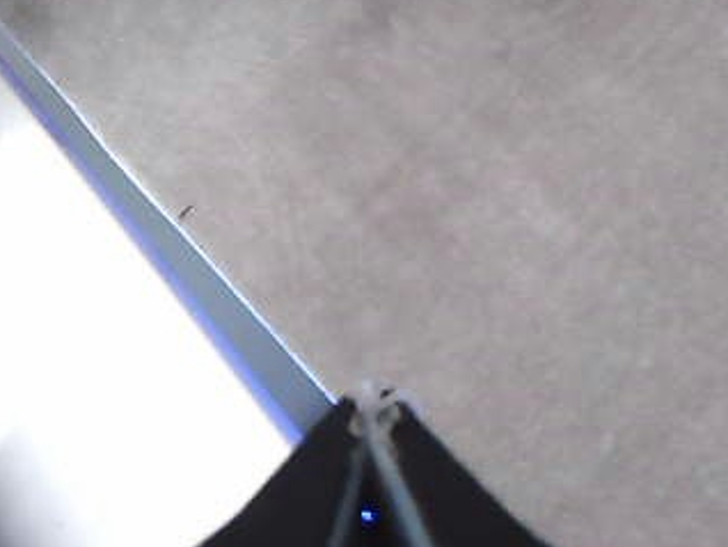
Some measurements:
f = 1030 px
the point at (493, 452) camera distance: 0.400 meters
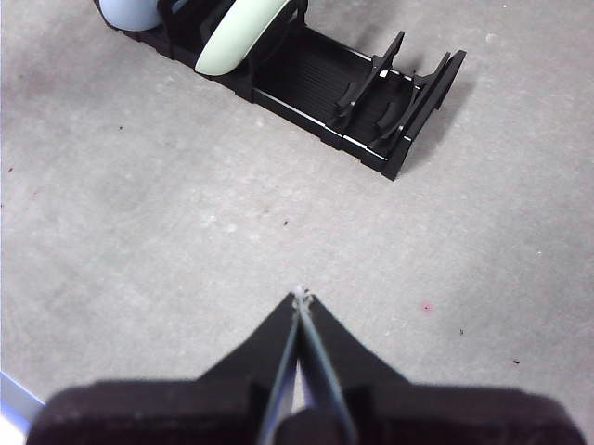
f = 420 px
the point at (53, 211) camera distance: 0.429 meters
